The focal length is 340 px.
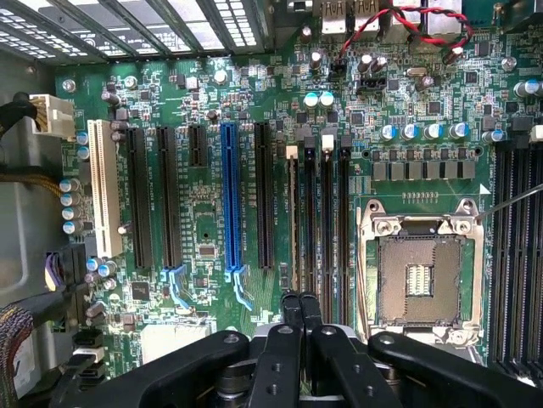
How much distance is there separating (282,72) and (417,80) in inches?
3.21

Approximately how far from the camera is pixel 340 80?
0.662 feet

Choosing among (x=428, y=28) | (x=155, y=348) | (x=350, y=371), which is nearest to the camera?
(x=350, y=371)

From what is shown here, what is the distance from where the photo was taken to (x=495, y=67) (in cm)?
19.4

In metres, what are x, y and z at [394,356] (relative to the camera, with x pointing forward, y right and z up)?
(0.096, 0.036, -0.043)

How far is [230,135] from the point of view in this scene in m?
0.203

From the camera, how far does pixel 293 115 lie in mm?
206

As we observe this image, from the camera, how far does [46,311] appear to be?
163 millimetres

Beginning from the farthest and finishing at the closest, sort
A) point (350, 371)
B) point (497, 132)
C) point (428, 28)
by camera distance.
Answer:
point (497, 132) → point (428, 28) → point (350, 371)

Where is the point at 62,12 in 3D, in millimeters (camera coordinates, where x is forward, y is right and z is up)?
(151, -95, 89)

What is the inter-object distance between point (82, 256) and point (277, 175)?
5.53 inches

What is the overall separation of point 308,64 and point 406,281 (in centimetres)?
14.8

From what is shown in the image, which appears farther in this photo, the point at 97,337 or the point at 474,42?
the point at 97,337

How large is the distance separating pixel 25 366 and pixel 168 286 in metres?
0.094

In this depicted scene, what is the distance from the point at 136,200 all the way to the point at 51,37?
98 mm

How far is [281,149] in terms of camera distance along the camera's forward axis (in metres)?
0.208

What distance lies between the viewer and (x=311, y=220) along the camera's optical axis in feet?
0.683

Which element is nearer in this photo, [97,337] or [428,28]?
[428,28]

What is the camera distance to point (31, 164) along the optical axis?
8.15 inches

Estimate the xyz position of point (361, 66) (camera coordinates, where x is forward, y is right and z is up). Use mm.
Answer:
(194, 53, 82)

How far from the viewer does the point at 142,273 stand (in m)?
0.225

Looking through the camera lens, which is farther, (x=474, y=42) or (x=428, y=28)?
(x=474, y=42)

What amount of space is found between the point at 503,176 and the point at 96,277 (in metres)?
0.261
